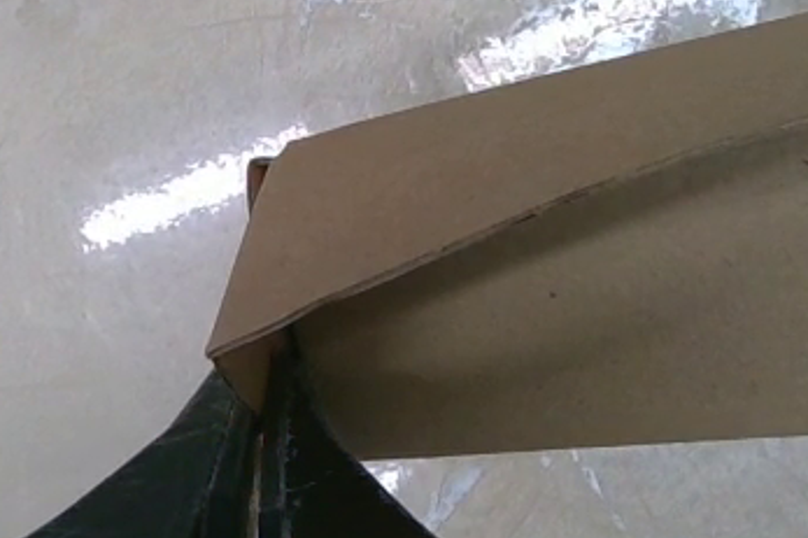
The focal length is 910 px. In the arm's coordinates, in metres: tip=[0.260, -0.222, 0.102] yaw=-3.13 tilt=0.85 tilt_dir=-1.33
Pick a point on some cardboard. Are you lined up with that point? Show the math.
Cardboard: pixel (762, 229)
Spot straight below the gripper: (368, 316)
Error right in the picture ≈ 0.071 m
Error up in the picture ≈ 0.025 m
Picture right, in the arm's axes = (cos(yaw), sin(yaw)) = (cos(-3.13), sin(-3.13)) = (-1.000, -0.012)
Picture up, in the arm's axes = (-sin(yaw), cos(yaw)) = (0.012, -1.000)
Move = error right × picture right + error up × picture up = 0.071 × (-1.000, -0.012) + 0.025 × (0.012, -1.000) = (-0.071, -0.026) m
Goal = tip + move = (0.260, -0.222) + (-0.071, -0.026) = (0.189, -0.248) m
Length of the move = √((-0.071)² + (-0.026)²) = 0.076 m
Lined up (within 0.02 m)? 0.076 ≥ 0.02, so no
